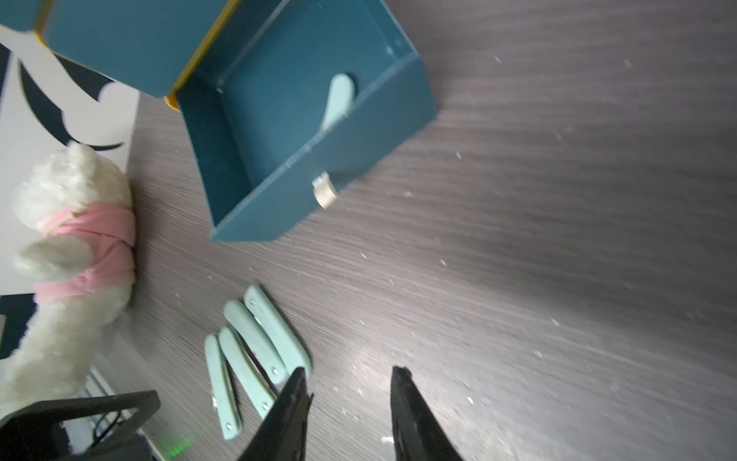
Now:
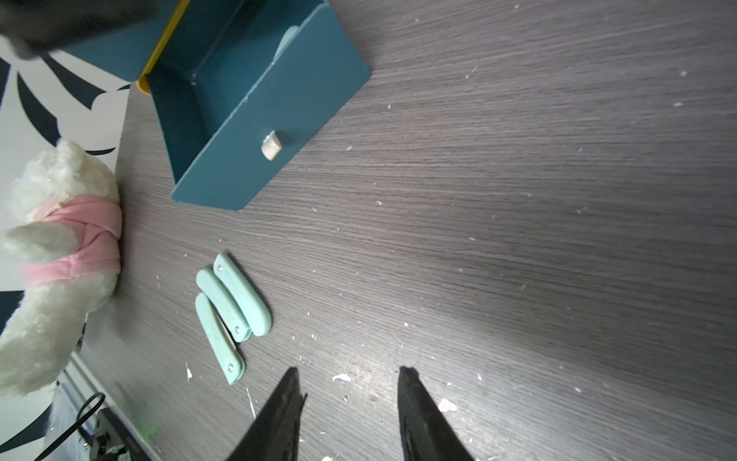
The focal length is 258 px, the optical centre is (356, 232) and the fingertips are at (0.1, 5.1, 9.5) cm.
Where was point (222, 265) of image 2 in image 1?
[255, 298]
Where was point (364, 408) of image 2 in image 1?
out of view
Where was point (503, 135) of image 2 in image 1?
[600, 212]
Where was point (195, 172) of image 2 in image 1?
[240, 219]
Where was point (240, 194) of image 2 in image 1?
[280, 229]
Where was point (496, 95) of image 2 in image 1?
[594, 164]
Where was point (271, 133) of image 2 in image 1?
[324, 176]
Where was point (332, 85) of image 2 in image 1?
[396, 129]
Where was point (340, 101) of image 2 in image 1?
[398, 140]
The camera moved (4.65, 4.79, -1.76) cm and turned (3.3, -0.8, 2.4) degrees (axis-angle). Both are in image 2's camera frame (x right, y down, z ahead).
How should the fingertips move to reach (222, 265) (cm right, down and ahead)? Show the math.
Match in image 1: (255, 298)
Lens distortion: small
Without the rotation = (255, 298) rotated by (-3.3, 0.8, -2.4) degrees = (261, 318)
Disparity in y = 318 - 265 = 53 px
Pixels from centre = 318 - 232 = 86 px
Depth = (focal length · move down - pixels from centre · move ahead) / disparity = (258 · 4.79 - 86 · (-1.76)) / 53 = (1235.82 - (-151.36)) / 53 = 1387.18 / 53 = 26.2 cm
Right of the camera ≈ -13.6 cm
Down from the camera ≈ 3.1 cm
Offset = (right, down, depth) - fingertips = (-13.6, 3.1, 26.2) - (0.1, 5.1, 9.5) = (-13.7, -2.0, 16.7) cm
If I closed now, would that point be between the fingertips? no
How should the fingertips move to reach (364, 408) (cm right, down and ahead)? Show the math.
Match in image 1: out of view, so can't triangulate
Estimated depth ≈ 18.5 cm
Right of the camera ≈ 0.6 cm
Down from the camera ≈ 11.8 cm
Offset = (right, down, depth) - fingertips = (0.6, 11.8, 18.5) - (0.1, 5.1, 9.5) = (0.5, 6.7, 9.0) cm
If I closed now, would that point be between the fingertips? no
